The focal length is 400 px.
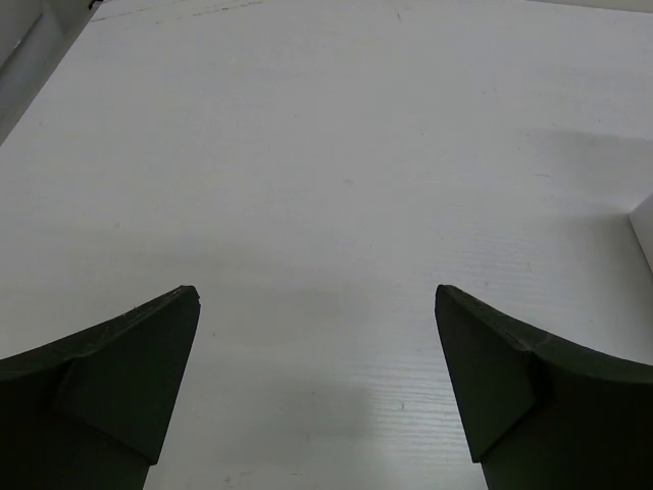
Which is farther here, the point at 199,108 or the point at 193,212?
the point at 199,108

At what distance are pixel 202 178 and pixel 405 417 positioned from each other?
0.198m

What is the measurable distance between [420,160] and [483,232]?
0.235ft

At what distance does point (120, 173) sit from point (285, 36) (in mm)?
205

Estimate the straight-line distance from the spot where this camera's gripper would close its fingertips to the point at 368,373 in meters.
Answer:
0.083

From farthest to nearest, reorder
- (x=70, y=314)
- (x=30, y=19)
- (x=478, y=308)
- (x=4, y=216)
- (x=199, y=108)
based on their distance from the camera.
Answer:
1. (x=30, y=19)
2. (x=199, y=108)
3. (x=4, y=216)
4. (x=70, y=314)
5. (x=478, y=308)

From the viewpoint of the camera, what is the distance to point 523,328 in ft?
0.323

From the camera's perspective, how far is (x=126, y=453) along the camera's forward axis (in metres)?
0.099

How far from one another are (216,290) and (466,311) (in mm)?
155

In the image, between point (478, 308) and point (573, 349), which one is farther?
point (478, 308)

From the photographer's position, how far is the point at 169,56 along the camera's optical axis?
34.4 cm

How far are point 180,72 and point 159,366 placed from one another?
29.2 cm

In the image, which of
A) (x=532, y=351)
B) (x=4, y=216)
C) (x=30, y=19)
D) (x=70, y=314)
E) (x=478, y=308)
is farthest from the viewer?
(x=30, y=19)

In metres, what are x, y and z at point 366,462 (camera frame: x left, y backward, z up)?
(-0.018, -0.189, -0.101)

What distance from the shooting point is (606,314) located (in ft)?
0.783

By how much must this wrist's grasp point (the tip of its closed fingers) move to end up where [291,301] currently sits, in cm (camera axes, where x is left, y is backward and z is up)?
(1.6, -8.1, -1.3)

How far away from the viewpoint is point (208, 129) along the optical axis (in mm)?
300

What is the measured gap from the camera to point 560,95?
0.350 metres

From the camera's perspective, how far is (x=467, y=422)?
4.59 inches

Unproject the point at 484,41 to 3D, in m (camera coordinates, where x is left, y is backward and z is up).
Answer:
(-0.152, -0.388, 0.206)

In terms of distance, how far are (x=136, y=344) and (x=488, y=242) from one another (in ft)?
0.729

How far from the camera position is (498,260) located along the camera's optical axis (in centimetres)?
25.4

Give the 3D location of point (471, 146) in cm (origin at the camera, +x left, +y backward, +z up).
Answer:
(-11.0, -30.8, 8.1)

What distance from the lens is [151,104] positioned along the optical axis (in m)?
0.310

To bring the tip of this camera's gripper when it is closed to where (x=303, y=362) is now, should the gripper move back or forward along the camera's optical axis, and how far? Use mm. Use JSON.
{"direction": "forward", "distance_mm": 62}

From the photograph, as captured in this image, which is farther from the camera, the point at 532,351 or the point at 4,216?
the point at 4,216

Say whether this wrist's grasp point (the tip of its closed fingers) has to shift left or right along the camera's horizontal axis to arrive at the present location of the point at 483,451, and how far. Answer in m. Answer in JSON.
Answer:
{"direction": "right", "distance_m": 0.047}
